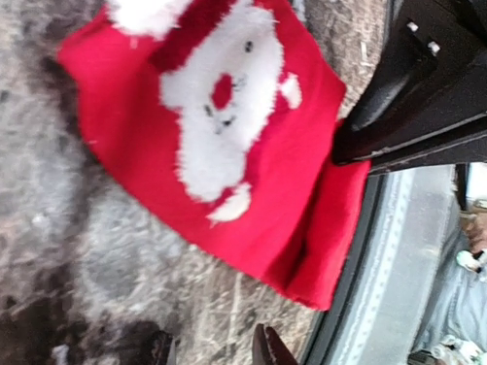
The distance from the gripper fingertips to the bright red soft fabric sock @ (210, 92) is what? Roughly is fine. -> 0.07 meters
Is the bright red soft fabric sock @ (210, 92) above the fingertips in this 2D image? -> yes
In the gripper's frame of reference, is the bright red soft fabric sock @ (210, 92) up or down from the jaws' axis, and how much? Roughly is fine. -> 0.07 meters up
